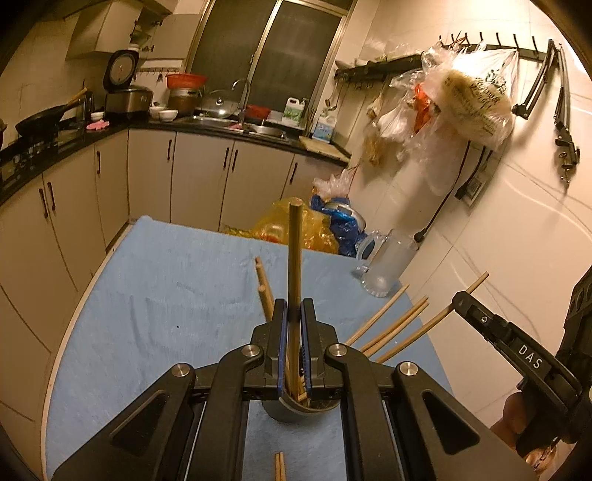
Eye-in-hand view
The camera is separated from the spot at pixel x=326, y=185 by 119.8cm.
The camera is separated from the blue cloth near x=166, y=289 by 34.2cm.
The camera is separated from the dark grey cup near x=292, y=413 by 20.5cm.
